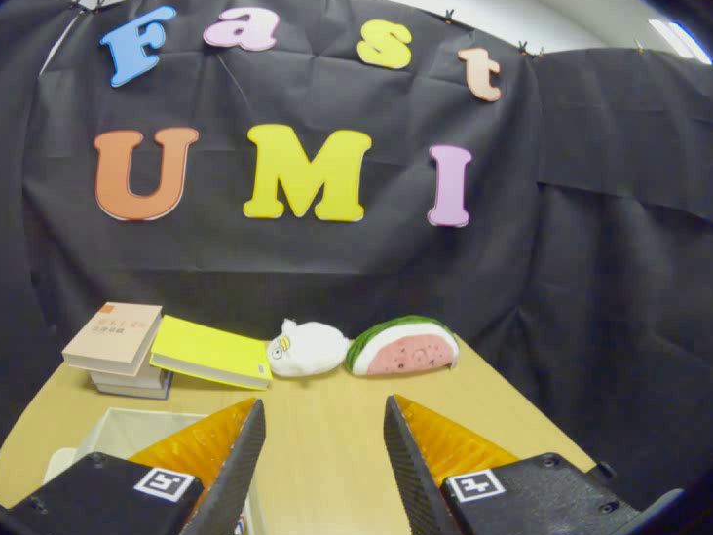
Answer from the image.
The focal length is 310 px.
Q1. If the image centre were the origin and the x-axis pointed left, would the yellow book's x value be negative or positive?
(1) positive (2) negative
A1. 1

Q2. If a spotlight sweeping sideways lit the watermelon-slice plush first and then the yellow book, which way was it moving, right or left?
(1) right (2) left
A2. 2

